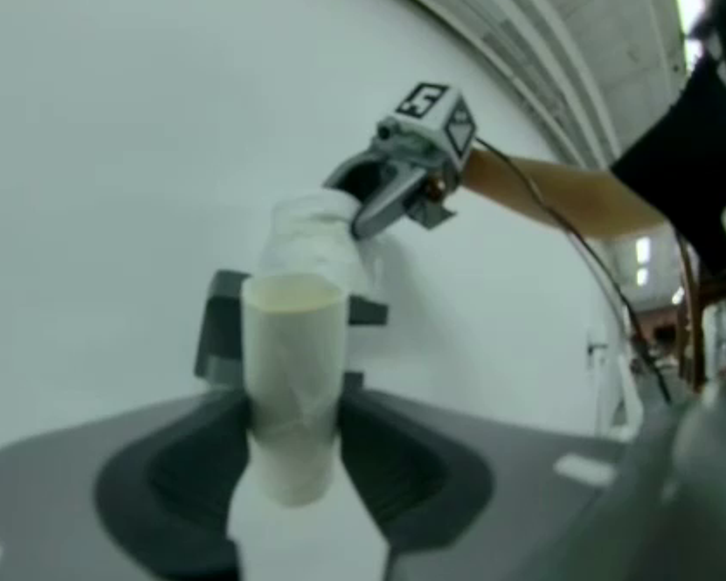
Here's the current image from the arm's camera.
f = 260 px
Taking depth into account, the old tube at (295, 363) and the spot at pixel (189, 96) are 39 cm apart.
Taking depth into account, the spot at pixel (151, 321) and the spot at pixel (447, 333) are 45 cm apart.
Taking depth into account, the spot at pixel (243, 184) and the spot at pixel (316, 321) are 28 cm apart.
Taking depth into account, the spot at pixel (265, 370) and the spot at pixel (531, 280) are 88 cm apart.
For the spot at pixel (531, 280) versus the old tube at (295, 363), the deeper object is the spot at pixel (531, 280).
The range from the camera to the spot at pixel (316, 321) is 8 cm.
